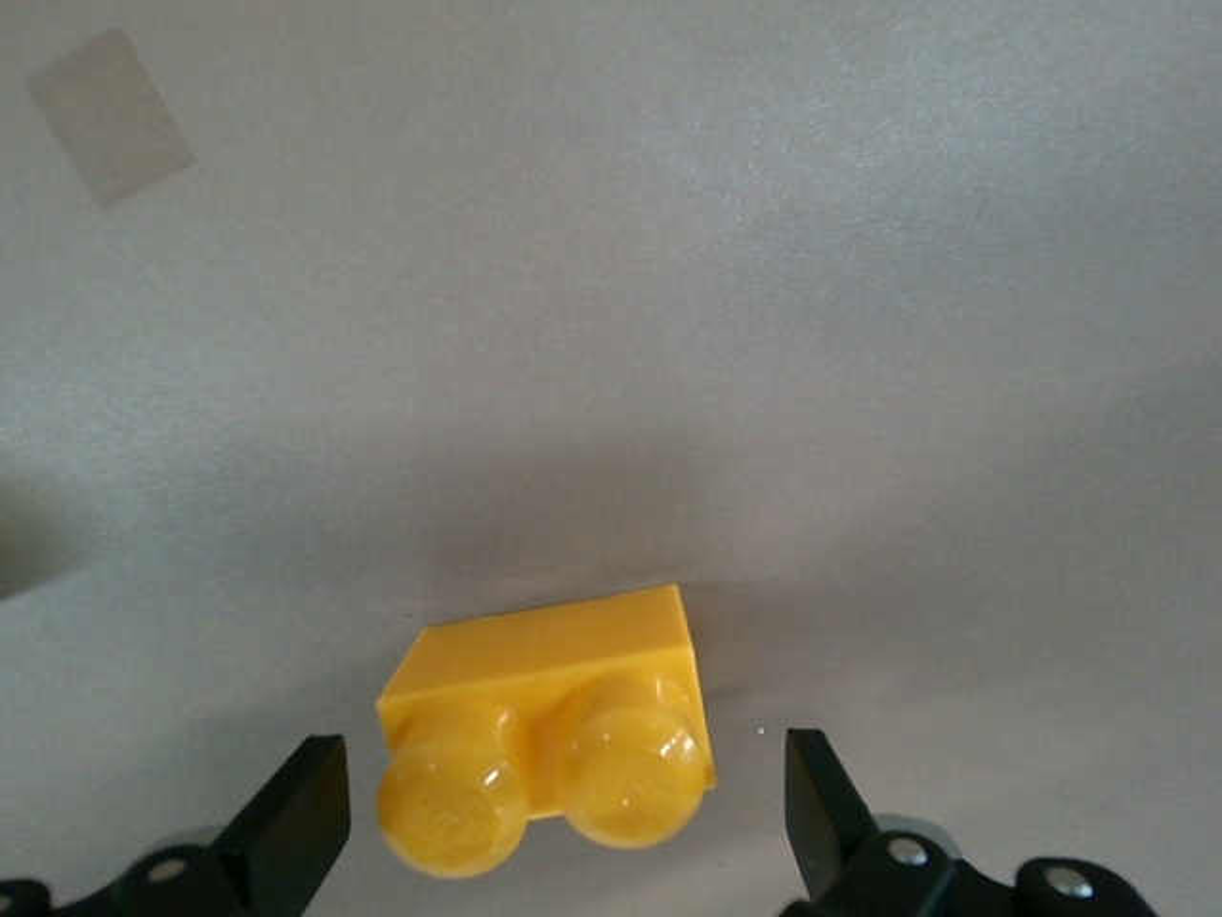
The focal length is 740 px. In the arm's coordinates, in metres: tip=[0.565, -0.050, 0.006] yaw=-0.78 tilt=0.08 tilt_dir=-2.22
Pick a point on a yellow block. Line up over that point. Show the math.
Yellow block: pixel (562, 707)
Spot straight below the gripper: (570, 746)
Gap right in the picture ≈ 0.000 m
Gap up in the picture ≈ 0.020 m
Picture right, in the arm's axes = (cos(yaw), sin(yaw)) = (cos(-0.78), sin(-0.78)) = (0.711, -0.703)
Picture up, in the arm's axes = (-sin(yaw), cos(yaw)) = (0.703, 0.711)
Move = gap right × picture right + gap up × picture up = 0.000 × (0.711, -0.703) + 0.020 × (0.703, 0.711) = (0.014, 0.014) m
New position = tip + move = (0.565, -0.050) + (0.014, 0.014) = (0.579, -0.036) m
Distance to move = √(0.014² + 0.014²) = 0.01980 m
Already lined up (within 0.02 m)? 0.01980 < 0.02, so yes
